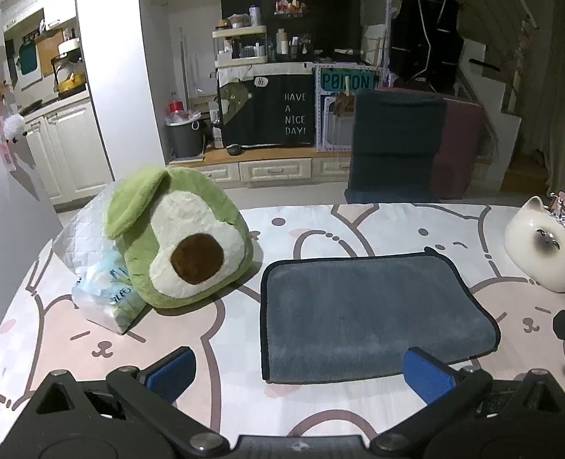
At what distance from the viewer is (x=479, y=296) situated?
1.314 feet

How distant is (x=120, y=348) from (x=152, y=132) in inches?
73.64

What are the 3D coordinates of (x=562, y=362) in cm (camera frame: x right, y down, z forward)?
(40.4, 17.2, 28.6)

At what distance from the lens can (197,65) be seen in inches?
81.91

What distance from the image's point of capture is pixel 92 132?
186.5 centimetres

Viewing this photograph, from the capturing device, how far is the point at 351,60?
1954 millimetres

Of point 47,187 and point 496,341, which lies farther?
point 47,187

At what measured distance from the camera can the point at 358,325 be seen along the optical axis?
365mm

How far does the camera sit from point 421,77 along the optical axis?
1.681 metres

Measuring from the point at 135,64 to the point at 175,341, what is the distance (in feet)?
6.213

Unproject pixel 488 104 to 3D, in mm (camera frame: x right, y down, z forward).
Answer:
(1437, -962, 1782)

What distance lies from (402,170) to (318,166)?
3.124 ft

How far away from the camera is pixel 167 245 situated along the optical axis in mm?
375

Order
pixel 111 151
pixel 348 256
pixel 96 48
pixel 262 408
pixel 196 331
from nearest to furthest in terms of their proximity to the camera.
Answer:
1. pixel 262 408
2. pixel 196 331
3. pixel 348 256
4. pixel 96 48
5. pixel 111 151

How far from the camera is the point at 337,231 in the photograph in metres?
0.534

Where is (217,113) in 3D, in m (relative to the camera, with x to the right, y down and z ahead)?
(-0.455, -0.828, 2.084)

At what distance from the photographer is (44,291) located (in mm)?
450

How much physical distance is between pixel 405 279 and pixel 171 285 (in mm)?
321

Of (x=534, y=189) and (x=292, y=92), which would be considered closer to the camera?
(x=292, y=92)

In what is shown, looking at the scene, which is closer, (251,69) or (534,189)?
(251,69)

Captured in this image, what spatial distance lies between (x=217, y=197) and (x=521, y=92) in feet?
8.820

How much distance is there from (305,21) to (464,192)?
5.430 feet

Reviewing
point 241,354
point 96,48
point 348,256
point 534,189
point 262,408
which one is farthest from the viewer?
point 534,189
